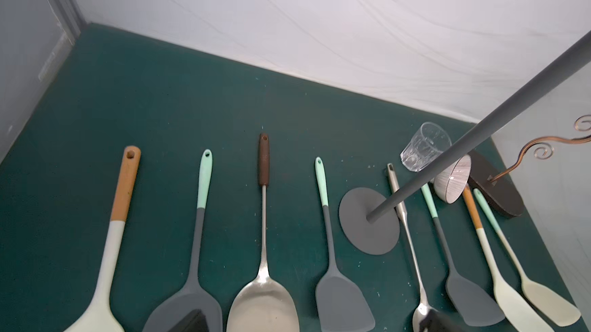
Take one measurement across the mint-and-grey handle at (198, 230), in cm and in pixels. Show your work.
Physical size ≈ 22.2 cm
Endpoints: (192, 284), (208, 149)
Apparent size = √((208 − 192)² + (284 − 149)²) = 136 px
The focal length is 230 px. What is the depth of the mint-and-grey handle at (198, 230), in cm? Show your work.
Distance from the camera = focal length × physical size ÷ apparent size = 230 × 22.2 ÷ 136 = 37.5 cm
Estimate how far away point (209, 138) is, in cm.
44.2
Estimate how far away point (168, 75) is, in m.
0.476
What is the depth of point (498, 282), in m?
0.486
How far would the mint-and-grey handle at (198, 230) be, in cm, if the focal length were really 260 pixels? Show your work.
Distance from the camera = focal length × physical size ÷ apparent size = 260 × 22.2 ÷ 136 = 42.4 cm
